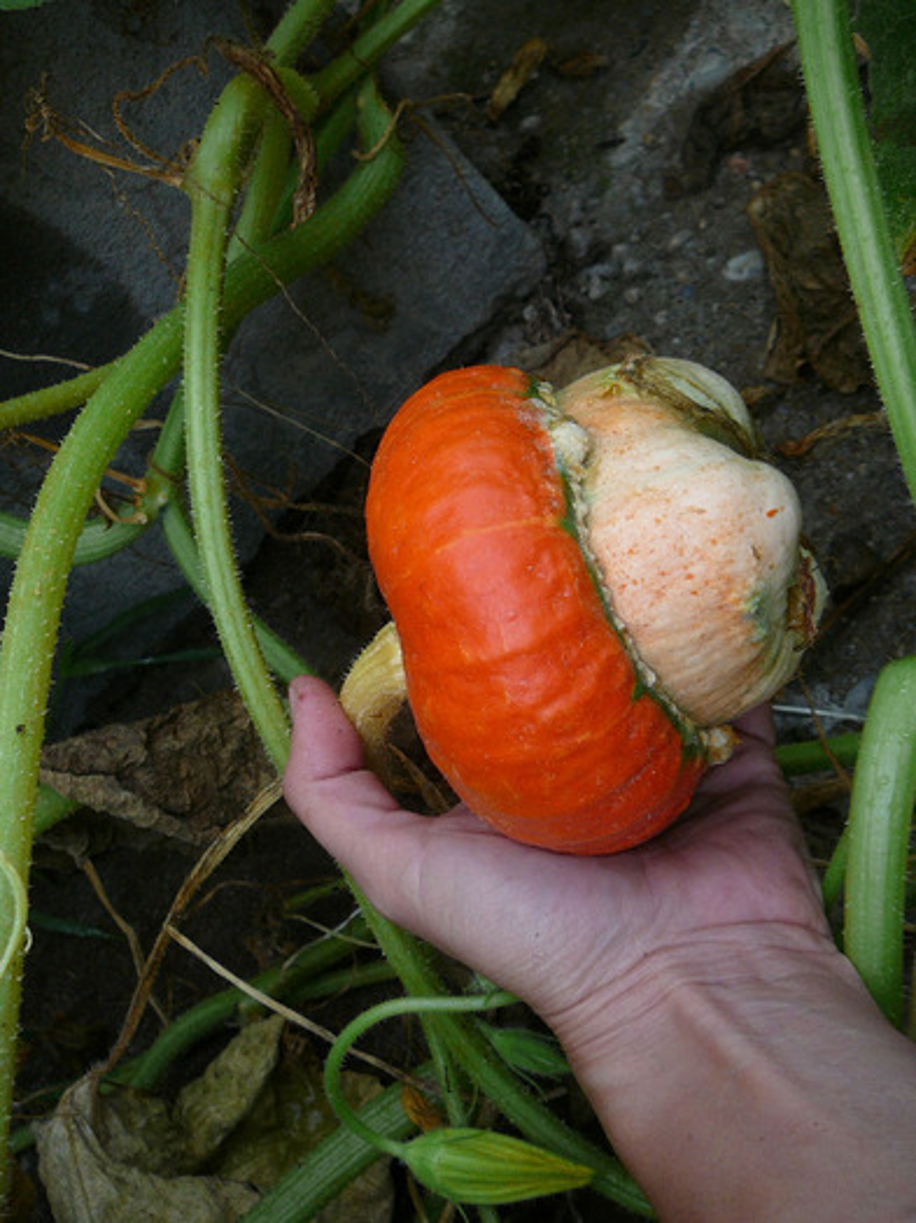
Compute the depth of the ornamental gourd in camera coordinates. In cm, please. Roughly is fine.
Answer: 33
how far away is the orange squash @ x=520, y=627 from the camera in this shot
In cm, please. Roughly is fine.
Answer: 32
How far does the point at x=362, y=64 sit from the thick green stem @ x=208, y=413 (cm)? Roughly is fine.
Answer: 13
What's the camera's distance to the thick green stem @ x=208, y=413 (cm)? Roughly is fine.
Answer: 39
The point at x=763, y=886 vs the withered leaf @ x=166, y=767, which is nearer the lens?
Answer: point at x=763, y=886
